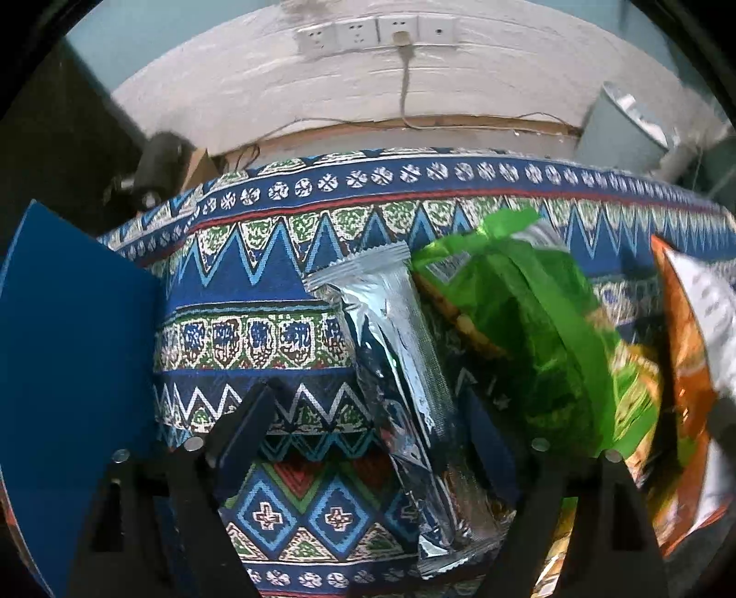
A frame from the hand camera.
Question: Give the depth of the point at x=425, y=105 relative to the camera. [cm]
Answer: 56.4cm

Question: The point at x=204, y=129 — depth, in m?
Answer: 0.549m

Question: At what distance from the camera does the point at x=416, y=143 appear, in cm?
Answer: 61.2cm

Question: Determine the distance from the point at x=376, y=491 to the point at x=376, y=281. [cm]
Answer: 9.2cm

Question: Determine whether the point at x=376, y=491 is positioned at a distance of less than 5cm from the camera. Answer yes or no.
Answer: no

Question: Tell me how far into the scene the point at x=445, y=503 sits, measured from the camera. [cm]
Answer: 8.1cm

